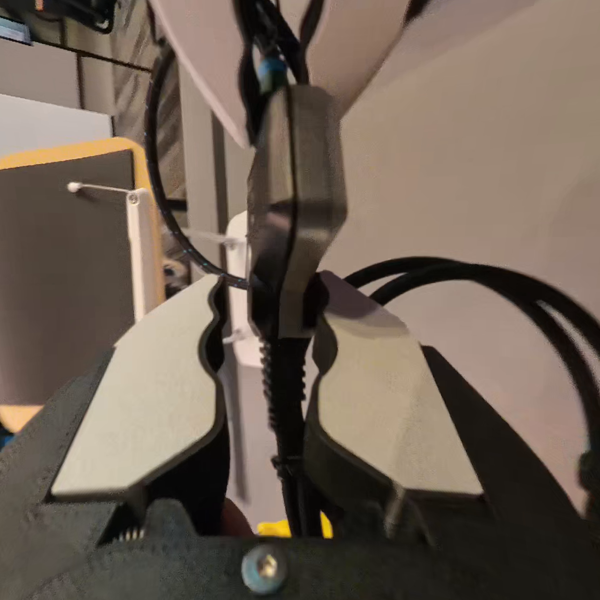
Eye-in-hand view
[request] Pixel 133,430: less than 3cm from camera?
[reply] no
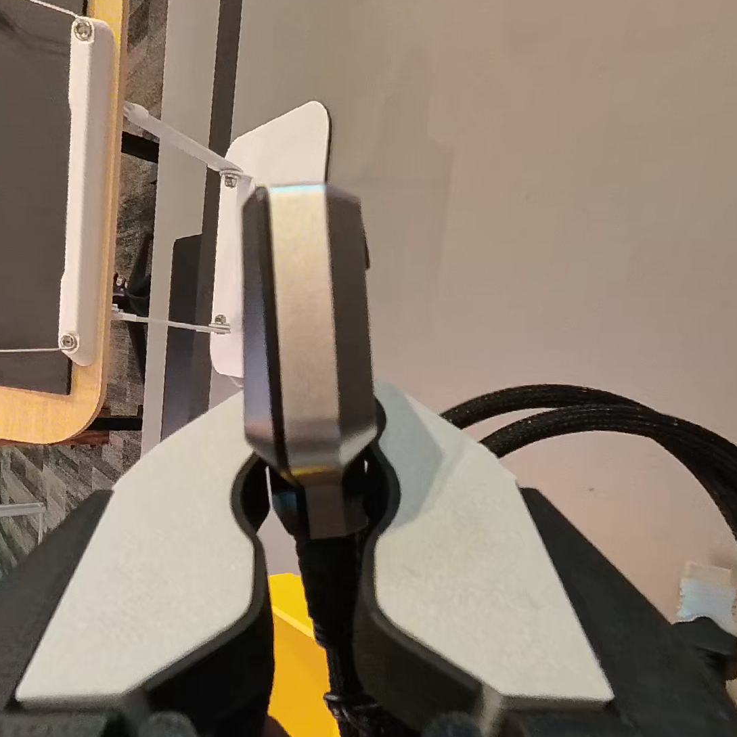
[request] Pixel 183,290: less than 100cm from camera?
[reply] yes
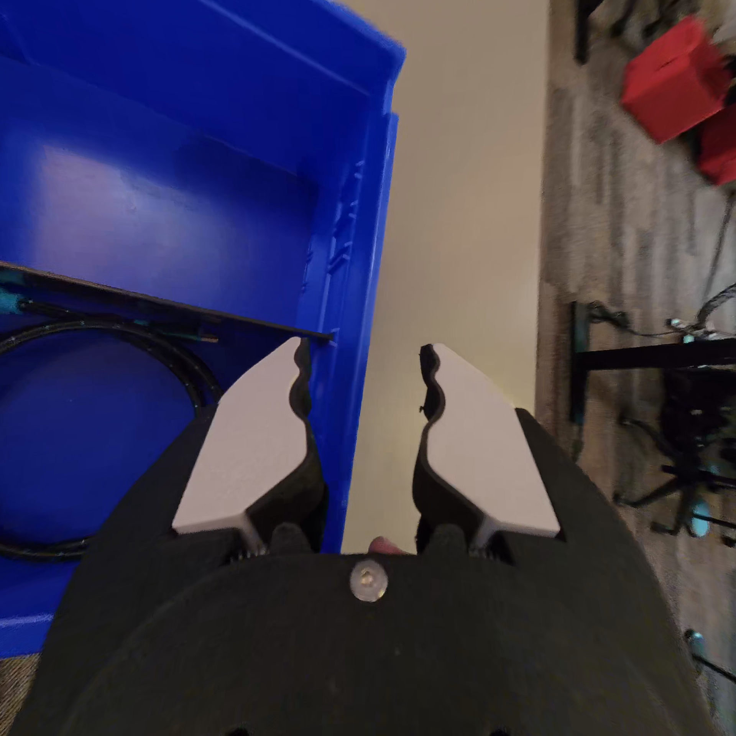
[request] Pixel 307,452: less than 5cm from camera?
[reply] no
